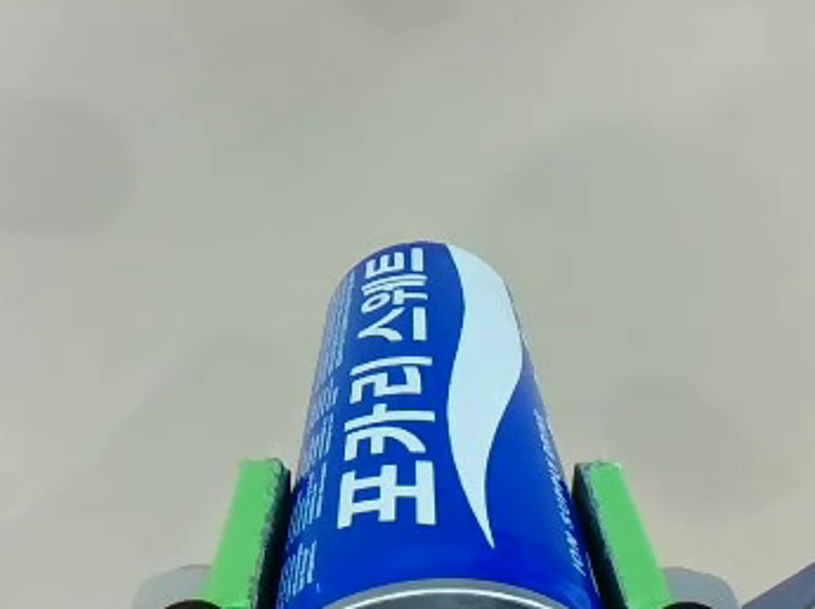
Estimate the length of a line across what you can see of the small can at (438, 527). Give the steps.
Physical span ~ 4.2 cm
Endpoints: (289, 527), (577, 527)
Apparent span = 577 - 289 = 288 px
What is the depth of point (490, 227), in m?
0.348
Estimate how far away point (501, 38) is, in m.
0.321
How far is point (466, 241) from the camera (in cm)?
34.9
